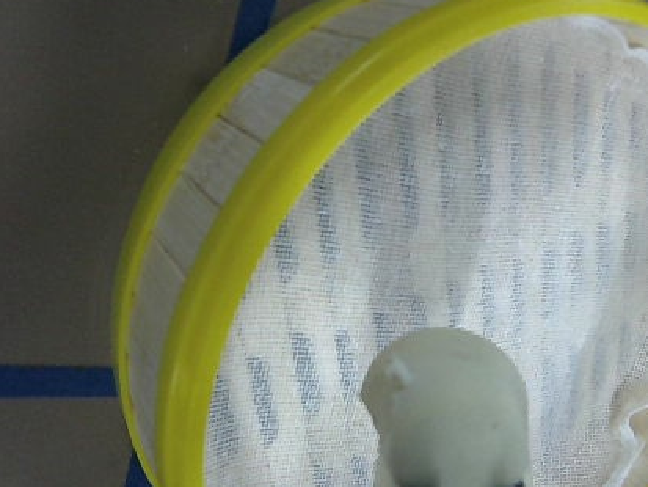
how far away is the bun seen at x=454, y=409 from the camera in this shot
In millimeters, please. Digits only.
146
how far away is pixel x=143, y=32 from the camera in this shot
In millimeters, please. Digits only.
194
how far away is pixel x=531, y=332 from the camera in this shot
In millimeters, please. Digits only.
261
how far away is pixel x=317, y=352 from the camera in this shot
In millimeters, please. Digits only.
216
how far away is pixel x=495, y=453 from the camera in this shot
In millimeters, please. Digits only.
140
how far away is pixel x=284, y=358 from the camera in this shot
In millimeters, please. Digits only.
210
